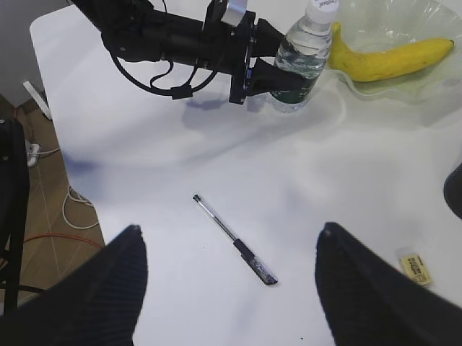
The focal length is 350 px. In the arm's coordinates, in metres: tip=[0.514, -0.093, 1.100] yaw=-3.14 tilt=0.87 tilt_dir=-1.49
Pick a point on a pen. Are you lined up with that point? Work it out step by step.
Pen: pixel (254, 262)
Where the gripper would land if lowered straight down: (249, 298)
Error right in the image ≈ 0.008 m
Error up in the image ≈ 0.039 m
Image right, in the arm's axes = (cos(yaw), sin(yaw)) = (cos(-3.14), sin(-3.14)) = (-1.000, -0.002)
Image up, in the arm's axes = (-sin(yaw), cos(yaw)) = (0.002, -1.000)
Move = error right × image right + error up × image up = 0.008 × (-1.000, -0.002) + 0.039 × (0.002, -1.000) = (-0.008, -0.039) m
Goal = tip + move = (0.514, -0.093) + (-0.008, -0.039) = (0.506, -0.132) m
Length of the move = √((-0.008)² + (-0.039)²) = 0.040 m
Lined up (within 0.02 m)? 0.040 ≥ 0.02, so no
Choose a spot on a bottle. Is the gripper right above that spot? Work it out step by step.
Bottle: pixel (304, 50)
Where the gripper would land if lowered straight down: (249, 298)
Error right in the image ≈ 0.075 m
Error up in the image ≈ 0.256 m
Image right, in the arm's axes = (cos(yaw), sin(yaw)) = (cos(-3.14), sin(-3.14)) = (-1.000, -0.002)
Image up, in the arm's axes = (-sin(yaw), cos(yaw)) = (0.002, -1.000)
Move = error right × image right + error up × image up = 0.075 × (-1.000, -0.002) + 0.256 × (0.002, -1.000) = (-0.074, -0.256) m
Goal = tip + move = (0.514, -0.093) + (-0.074, -0.256) = (0.440, -0.349) m
Length of the move = √((-0.074)² + (-0.256)²) = 0.266 m
Lined up (within 0.02 m)? 0.266 ≥ 0.02, so no
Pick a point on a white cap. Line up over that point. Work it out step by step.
White cap: pixel (321, 11)
Where the gripper would land if lowered straight down: (249, 298)
Error right in the image ≈ 0.087 m
Error up in the image ≈ 0.264 m
Image right, in the arm's axes = (cos(yaw), sin(yaw)) = (cos(-3.14), sin(-3.14)) = (-1.000, -0.002)
Image up, in the arm's axes = (-sin(yaw), cos(yaw)) = (0.002, -1.000)
Move = error right × image right + error up × image up = 0.087 × (-1.000, -0.002) + 0.264 × (0.002, -1.000) = (-0.086, -0.264) m
Goal = tip + move = (0.514, -0.093) + (-0.086, -0.264) = (0.428, -0.357) m
Length of the move = √((-0.086)² + (-0.264)²) = 0.278 m
Lined up to begin with (within 0.02 m)? 0.278 ≥ 0.02, so no
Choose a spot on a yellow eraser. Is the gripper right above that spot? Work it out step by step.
Yellow eraser: pixel (413, 264)
Where the gripper would land if lowered straight down: (249, 298)
Error right in the image ≈ 0.186 m
Error up in the image ≈ 0.032 m
Image right, in the arm's axes = (cos(yaw), sin(yaw)) = (cos(-3.14), sin(-3.14)) = (-1.000, -0.002)
Image up, in the arm's axes = (-sin(yaw), cos(yaw)) = (0.002, -1.000)
Move = error right × image right + error up × image up = 0.186 × (-1.000, -0.002) + 0.032 × (0.002, -1.000) = (-0.186, -0.032) m
Goal = tip + move = (0.514, -0.093) + (-0.186, -0.032) = (0.328, -0.125) m
Length of the move = √((-0.186)² + (-0.032)²) = 0.189 m
Lined up (within 0.02 m)? 0.189 ≥ 0.02, so no
